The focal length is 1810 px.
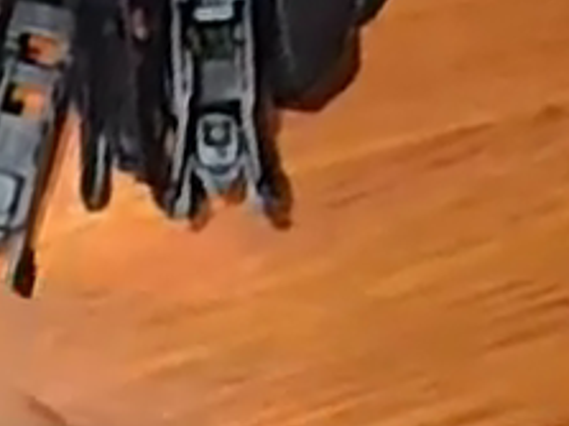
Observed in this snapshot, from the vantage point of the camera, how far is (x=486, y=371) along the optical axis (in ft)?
1.25

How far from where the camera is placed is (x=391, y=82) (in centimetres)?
39.4

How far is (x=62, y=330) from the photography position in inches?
14.82

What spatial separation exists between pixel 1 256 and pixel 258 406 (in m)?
0.06

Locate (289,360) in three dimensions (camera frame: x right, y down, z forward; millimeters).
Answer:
(1, 31, 377)

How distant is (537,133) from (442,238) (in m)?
0.03

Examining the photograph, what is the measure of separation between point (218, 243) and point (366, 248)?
31 millimetres

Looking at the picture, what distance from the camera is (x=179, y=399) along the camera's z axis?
375 millimetres

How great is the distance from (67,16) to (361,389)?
9.8 cm

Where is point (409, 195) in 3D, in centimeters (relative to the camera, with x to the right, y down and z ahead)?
(2.6, -0.4, 38.8)

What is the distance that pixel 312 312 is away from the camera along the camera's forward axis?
380 millimetres

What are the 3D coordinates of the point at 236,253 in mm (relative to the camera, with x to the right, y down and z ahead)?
(-10, 9, 382)

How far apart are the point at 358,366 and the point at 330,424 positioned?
13mm

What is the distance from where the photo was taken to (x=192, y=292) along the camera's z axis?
0.38 metres

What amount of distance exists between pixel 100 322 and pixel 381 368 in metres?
0.06

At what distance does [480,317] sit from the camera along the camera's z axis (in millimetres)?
383

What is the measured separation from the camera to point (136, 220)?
1.253 feet

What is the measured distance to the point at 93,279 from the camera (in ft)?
1.25
